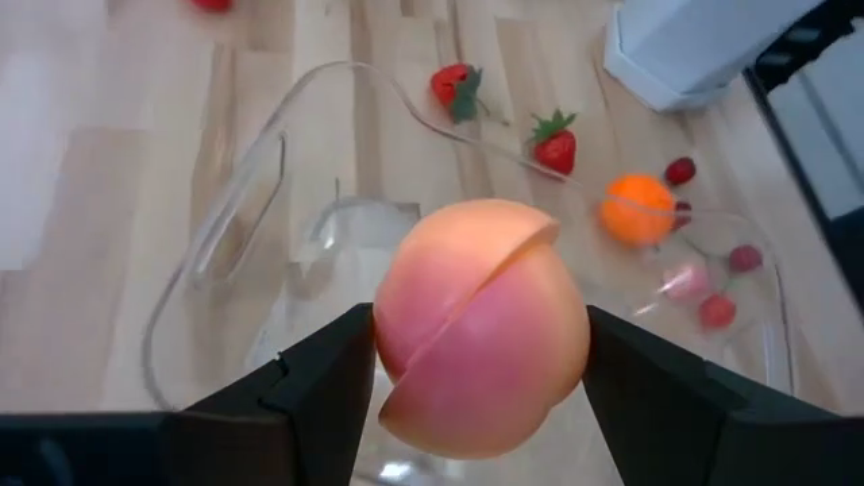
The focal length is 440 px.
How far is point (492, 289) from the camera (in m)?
0.084
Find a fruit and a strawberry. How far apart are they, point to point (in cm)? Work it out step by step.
Fruit: at (637, 218), depth ≈ 30.9 cm
Strawberry: at (554, 139), depth ≈ 32.6 cm
Offset across the image ≈ 8.1 cm
Depth offset = 32.6 - 30.9 = 1.7 cm
Total distance = sqrt(offset across the image^2 + depth offset^2) = sqrt(8.1^2 + 1.7^2) = 8.3 cm
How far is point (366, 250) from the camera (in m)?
0.285
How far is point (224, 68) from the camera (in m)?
0.315
